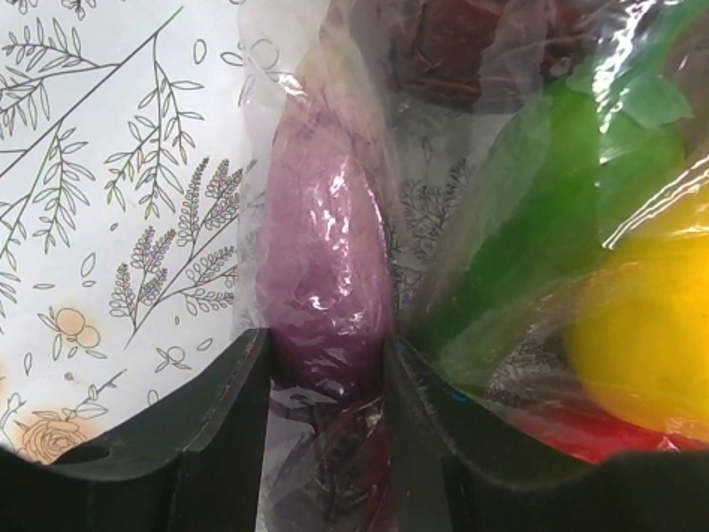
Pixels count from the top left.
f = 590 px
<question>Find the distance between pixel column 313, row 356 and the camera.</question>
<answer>approximately 0.137 m</answer>
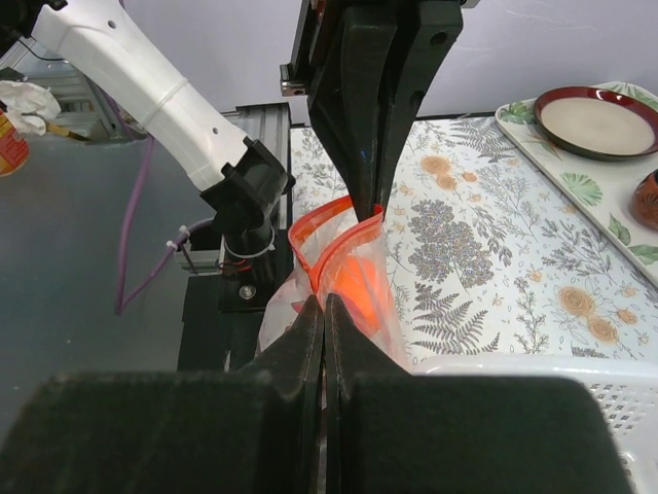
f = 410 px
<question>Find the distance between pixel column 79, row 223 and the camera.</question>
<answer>approximately 0.575 m</answer>
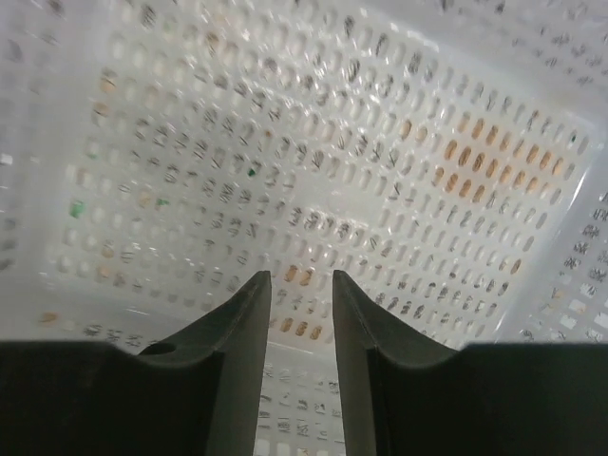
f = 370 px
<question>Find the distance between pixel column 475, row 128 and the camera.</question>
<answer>approximately 0.205 m</answer>
